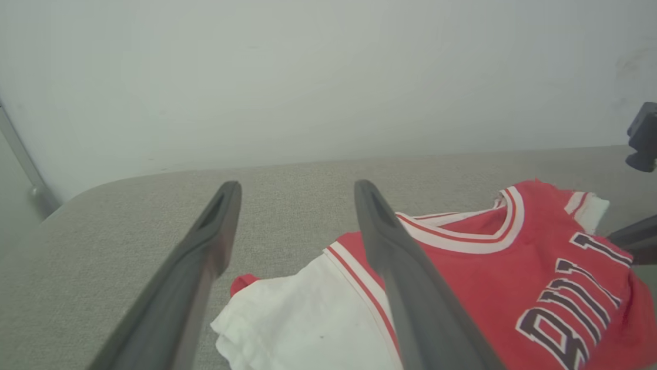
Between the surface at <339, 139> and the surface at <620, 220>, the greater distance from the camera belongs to the surface at <339, 139>.
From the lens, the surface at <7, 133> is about 20.8 inches away.
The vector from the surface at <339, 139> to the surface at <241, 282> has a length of 18.3 inches.
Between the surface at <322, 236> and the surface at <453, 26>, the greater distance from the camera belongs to the surface at <453, 26>.
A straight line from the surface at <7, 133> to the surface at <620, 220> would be 40.7 inches long.
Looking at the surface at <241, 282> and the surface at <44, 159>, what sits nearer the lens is the surface at <241, 282>.
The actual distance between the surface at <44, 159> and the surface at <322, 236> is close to 28.0 inches.
